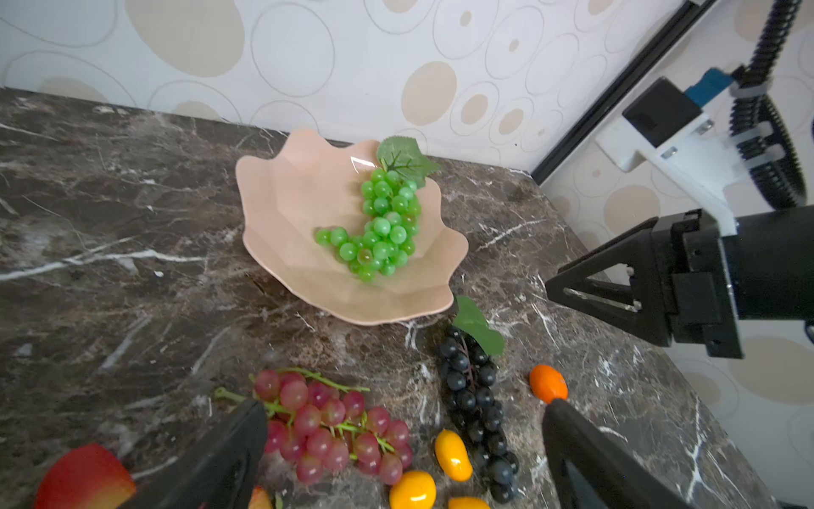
**Question:** Figure out the distance from the fingertips to the fruit bowl at x=282, y=193. In centimetres, please. Roughly is fine. Digits only.
**Answer:** 29

